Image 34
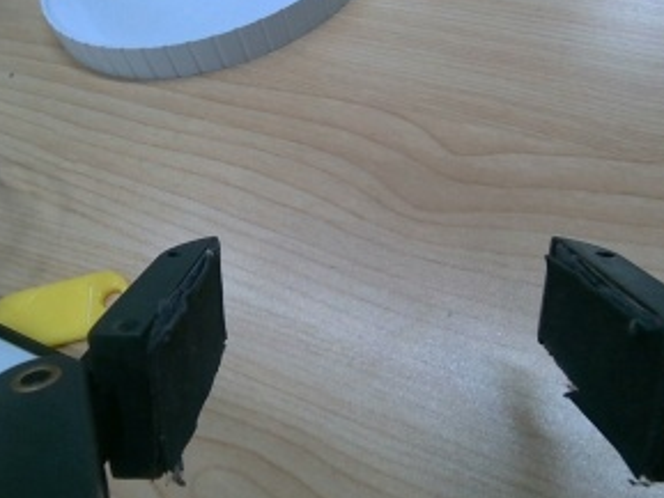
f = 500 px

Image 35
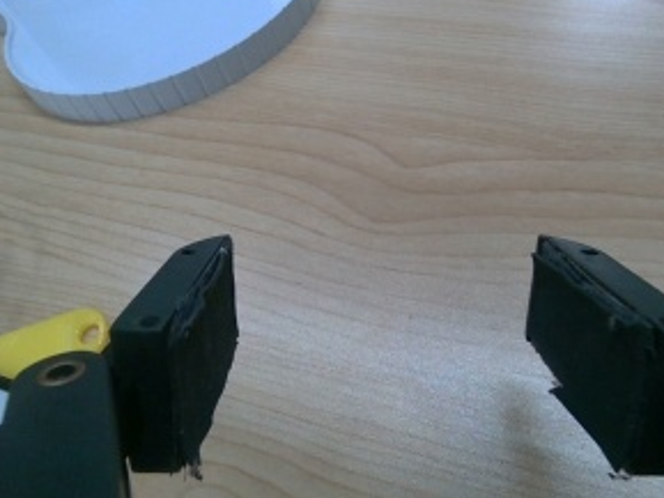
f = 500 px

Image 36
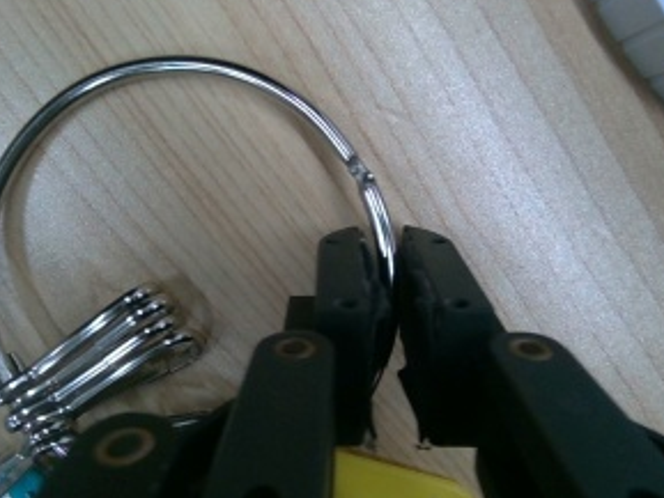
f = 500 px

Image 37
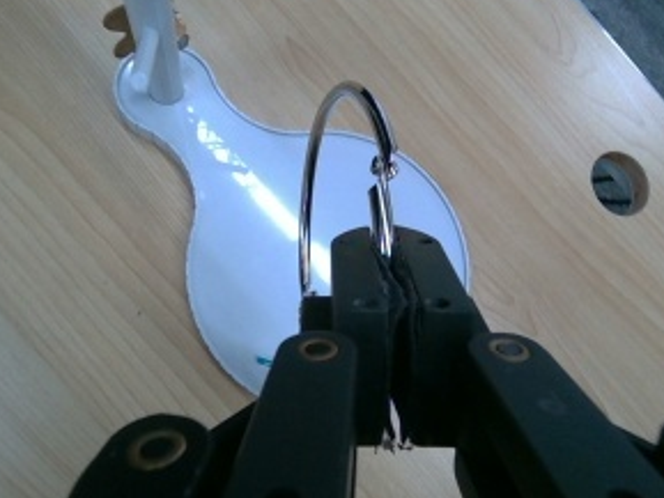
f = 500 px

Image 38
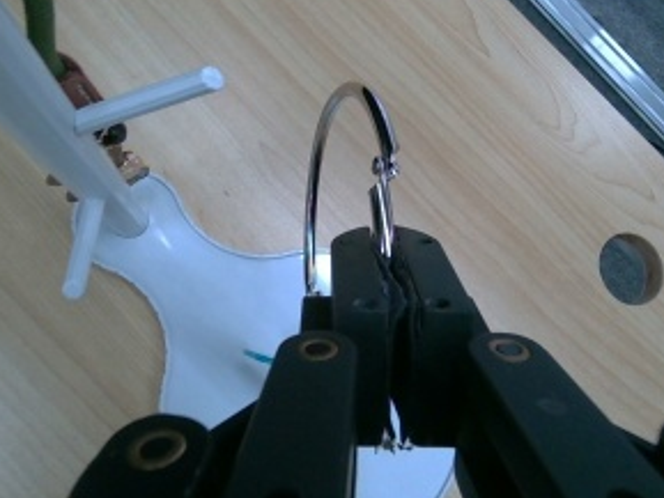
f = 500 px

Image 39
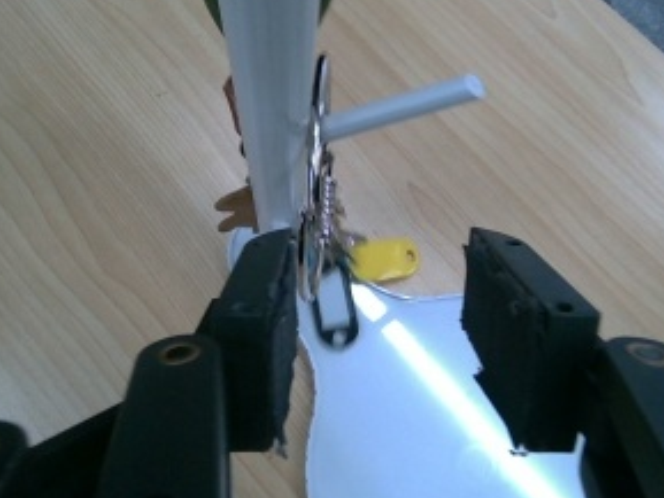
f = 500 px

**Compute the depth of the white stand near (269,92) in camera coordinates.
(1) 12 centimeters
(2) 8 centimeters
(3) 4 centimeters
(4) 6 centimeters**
1

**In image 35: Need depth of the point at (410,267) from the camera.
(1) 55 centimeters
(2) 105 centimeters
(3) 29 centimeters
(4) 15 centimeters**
4

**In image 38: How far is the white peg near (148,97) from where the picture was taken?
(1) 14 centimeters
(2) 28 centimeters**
1

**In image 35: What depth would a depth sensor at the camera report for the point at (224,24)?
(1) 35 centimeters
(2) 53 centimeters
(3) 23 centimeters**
3

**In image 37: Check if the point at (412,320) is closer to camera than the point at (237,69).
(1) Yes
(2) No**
1

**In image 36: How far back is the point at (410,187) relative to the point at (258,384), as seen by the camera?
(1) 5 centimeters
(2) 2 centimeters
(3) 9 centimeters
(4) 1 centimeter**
1

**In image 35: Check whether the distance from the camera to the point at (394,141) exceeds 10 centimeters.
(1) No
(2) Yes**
2

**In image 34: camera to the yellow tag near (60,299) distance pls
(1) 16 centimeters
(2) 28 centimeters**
1

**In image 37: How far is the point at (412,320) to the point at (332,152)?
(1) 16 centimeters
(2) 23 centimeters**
2

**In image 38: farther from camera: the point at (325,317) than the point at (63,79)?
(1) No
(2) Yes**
1

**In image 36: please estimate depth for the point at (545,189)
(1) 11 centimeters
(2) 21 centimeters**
1

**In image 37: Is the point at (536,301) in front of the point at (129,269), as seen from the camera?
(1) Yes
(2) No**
2

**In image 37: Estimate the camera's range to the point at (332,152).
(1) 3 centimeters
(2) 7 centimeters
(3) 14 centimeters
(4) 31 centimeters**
4

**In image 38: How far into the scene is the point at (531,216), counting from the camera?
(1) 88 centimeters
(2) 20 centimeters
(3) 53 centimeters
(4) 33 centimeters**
4

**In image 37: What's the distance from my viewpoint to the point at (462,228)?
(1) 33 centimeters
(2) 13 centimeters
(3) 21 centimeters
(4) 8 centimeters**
1

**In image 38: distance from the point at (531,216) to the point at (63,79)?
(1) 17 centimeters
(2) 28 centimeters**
2

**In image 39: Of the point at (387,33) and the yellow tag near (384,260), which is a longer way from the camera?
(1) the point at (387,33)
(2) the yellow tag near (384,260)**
1

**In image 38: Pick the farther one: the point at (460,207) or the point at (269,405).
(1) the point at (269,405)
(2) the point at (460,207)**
2

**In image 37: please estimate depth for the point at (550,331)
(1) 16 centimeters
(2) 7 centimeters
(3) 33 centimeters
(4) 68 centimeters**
3

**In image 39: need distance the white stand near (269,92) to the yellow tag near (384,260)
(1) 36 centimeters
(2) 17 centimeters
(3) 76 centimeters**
2

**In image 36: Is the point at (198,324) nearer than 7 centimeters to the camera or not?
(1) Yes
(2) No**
2

